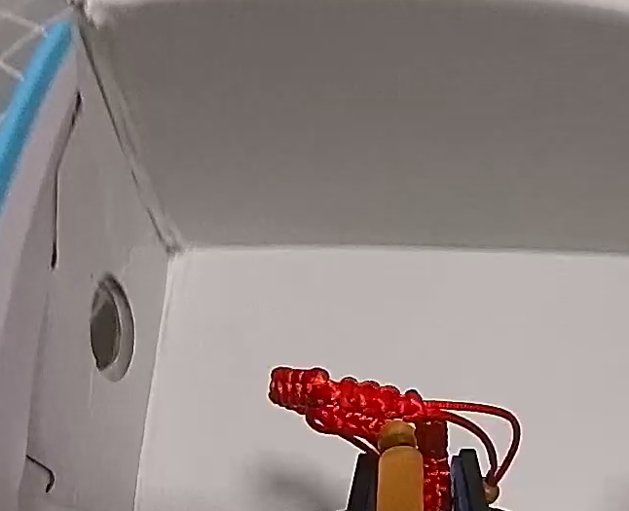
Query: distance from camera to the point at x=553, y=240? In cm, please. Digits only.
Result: 23.4
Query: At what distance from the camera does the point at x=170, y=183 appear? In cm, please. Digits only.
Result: 21.4
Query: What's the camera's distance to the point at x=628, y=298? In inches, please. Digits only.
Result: 8.9
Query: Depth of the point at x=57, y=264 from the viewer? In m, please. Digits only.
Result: 0.150
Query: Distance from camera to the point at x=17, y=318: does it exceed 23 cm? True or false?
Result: false
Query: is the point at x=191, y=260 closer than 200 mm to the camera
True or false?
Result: false
